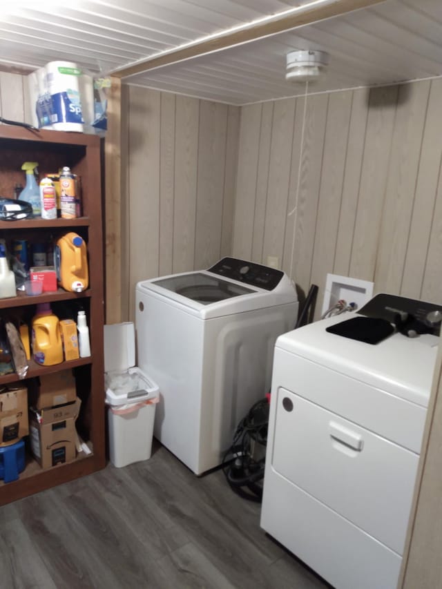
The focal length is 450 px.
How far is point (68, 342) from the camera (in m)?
2.047
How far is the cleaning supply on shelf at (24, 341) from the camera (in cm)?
204.3
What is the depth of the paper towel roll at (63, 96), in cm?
179.4
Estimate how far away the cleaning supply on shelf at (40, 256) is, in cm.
206.6
